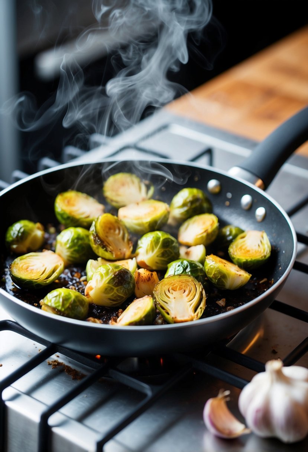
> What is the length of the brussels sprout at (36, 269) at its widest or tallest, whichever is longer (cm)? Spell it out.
Four centimetres
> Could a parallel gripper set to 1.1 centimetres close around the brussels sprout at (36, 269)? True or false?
False
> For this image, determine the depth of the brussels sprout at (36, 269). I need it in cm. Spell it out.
Fifty-seven centimetres
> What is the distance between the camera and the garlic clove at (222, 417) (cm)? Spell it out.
Forty-seven centimetres
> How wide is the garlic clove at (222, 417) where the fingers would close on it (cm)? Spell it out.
Two centimetres
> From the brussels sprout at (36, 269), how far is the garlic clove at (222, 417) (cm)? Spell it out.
Eighteen centimetres
